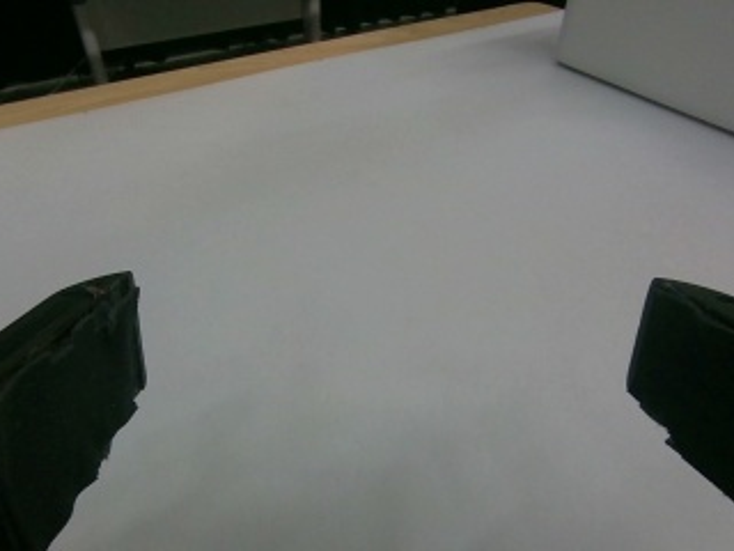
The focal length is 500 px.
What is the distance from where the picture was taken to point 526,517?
0.520ft

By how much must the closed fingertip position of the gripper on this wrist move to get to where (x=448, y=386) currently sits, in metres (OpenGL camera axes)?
(0.028, -0.035, -0.079)

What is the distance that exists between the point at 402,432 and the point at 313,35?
5.998 feet

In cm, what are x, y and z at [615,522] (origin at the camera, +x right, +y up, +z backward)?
(7.8, -7.7, -15.9)

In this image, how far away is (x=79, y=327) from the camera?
0.07 m

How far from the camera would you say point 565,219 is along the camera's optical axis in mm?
278

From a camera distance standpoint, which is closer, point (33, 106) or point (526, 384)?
point (526, 384)

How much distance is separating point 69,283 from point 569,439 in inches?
8.59

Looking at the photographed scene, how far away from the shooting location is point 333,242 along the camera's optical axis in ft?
0.83

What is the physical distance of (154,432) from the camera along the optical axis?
0.560 feet

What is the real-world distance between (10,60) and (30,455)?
7.286 feet

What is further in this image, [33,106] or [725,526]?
[33,106]

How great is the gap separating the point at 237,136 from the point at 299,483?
0.24 metres

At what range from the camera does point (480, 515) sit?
0.519 ft

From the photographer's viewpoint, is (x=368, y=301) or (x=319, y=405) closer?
(x=319, y=405)

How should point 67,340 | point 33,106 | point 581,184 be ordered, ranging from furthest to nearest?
point 33,106
point 581,184
point 67,340

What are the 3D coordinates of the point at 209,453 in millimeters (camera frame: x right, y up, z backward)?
(-54, -61, -167)

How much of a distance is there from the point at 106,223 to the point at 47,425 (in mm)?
220

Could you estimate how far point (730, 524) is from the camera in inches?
6.37

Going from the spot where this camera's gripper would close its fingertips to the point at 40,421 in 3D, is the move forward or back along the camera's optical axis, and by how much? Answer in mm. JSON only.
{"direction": "back", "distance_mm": 53}

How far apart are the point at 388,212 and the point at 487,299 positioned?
7.7cm

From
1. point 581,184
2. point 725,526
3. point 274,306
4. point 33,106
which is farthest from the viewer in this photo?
point 33,106

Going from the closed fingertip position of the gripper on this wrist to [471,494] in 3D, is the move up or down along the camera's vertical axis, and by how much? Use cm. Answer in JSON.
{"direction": "down", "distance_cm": 6.3}

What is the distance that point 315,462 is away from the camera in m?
0.17

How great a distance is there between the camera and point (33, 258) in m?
0.23

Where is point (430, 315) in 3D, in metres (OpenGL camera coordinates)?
(0.027, -0.018, -0.220)

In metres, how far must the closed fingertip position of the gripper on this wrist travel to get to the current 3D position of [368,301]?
0.11
